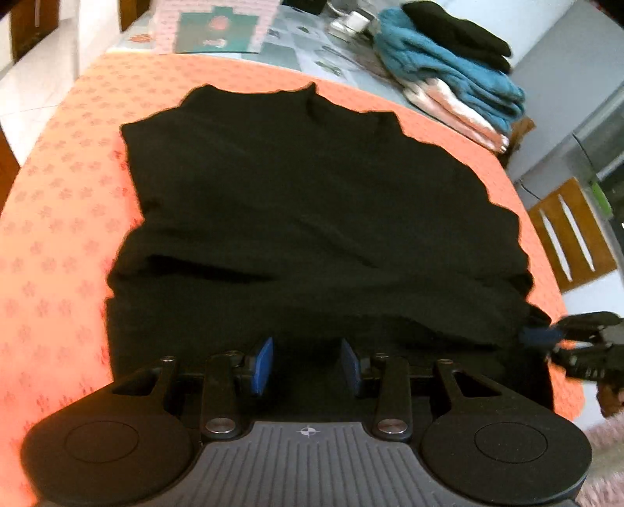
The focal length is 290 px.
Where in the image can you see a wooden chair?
(574, 233)

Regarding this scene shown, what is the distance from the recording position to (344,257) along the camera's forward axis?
218 mm

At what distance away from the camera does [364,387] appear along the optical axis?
9.6 centimetres

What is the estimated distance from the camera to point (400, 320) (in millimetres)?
212

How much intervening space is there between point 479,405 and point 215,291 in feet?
0.49

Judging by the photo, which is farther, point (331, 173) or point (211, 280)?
point (331, 173)

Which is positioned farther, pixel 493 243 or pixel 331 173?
pixel 493 243

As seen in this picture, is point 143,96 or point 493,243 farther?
point 493,243

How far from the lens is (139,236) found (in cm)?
15.4

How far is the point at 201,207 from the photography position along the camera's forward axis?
0.18 m

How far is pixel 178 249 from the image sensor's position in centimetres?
16.2

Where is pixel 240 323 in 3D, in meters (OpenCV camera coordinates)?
(-0.040, 0.030, 0.167)

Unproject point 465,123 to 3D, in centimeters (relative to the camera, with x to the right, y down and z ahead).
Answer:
(32.9, -31.1, 48.9)

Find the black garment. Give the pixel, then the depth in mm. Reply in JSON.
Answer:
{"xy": [312, 218], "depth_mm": 218}

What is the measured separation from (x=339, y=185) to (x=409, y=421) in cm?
22.0

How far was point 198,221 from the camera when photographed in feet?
0.57

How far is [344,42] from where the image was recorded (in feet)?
1.74

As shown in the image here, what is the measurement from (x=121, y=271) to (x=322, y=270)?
5.22 inches

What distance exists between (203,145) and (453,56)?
1.643ft

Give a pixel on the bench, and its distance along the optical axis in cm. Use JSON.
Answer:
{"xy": [59, 241], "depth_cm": 14.3}
